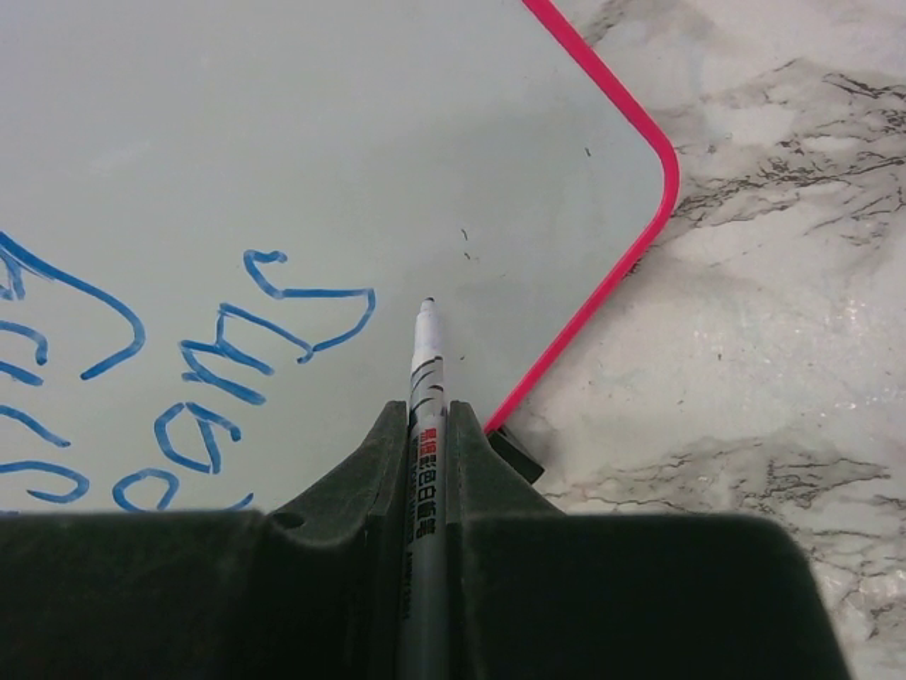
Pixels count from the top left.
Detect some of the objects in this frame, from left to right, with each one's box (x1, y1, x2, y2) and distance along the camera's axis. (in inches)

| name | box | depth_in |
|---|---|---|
| black plastic part | [0, 402, 848, 680] | 5.0 |
| whiteboard with pink border | [0, 0, 678, 511] | 7.7 |
| black plastic part | [487, 426, 544, 483] | 8.8 |

